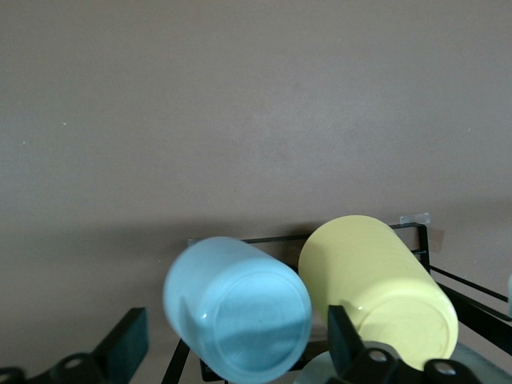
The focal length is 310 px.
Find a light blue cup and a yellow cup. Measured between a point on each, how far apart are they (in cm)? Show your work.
Light blue cup: at (237, 304), depth ≈ 14.1 cm
Yellow cup: at (356, 266), depth ≈ 16.6 cm
Offset in the image plane ≈ 6.3 cm
Depth offset = 16.6 − 14.1 = 2.5 cm
Total distance = √(offset in the image plane² + depth offset²) = √(6.3² + 2.5²) = 6.8 cm
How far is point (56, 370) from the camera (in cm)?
10.1
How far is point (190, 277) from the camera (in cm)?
16.5
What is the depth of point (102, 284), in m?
0.29
